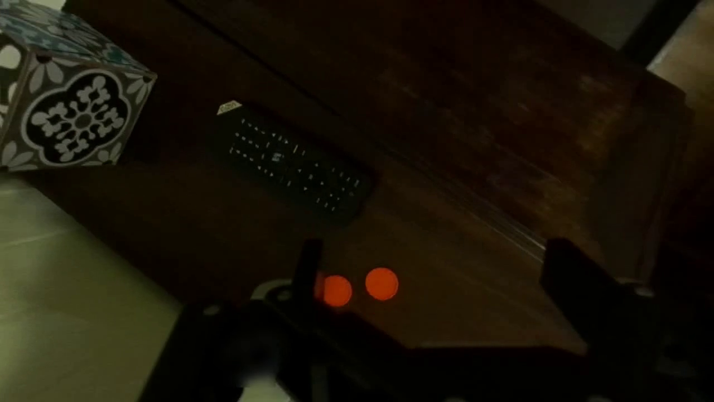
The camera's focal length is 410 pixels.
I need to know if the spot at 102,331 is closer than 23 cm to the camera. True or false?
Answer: false
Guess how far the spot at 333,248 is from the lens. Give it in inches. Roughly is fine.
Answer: 16 in
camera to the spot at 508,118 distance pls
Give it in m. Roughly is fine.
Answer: 0.42 m
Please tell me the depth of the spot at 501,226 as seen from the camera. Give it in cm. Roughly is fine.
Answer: 37 cm
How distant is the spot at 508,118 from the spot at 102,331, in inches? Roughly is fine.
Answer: 17 in
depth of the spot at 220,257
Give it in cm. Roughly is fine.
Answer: 43 cm
